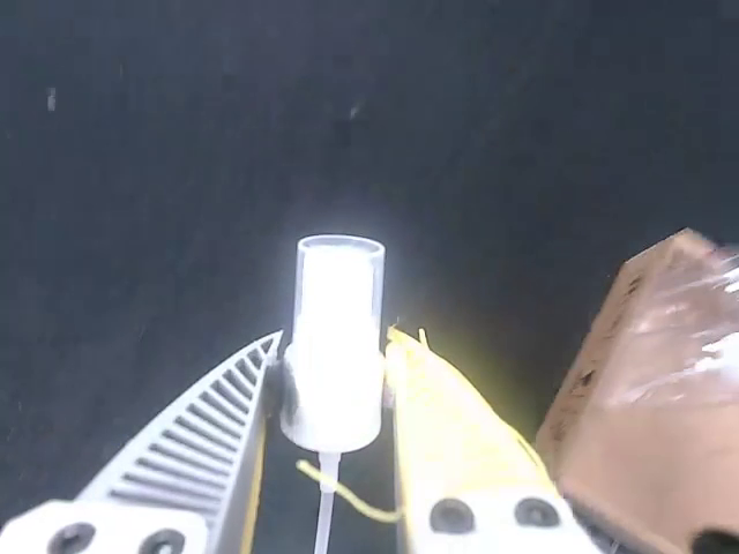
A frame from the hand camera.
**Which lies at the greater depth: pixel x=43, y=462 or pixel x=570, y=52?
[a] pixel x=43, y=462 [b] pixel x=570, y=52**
[b]

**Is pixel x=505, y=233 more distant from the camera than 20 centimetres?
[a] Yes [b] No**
[a]

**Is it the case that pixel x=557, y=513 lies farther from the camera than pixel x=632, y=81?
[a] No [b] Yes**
[a]

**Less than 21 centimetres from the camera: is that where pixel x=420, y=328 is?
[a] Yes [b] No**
[b]

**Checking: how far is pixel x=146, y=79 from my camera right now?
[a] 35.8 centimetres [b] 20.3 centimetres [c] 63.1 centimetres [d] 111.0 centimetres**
[a]

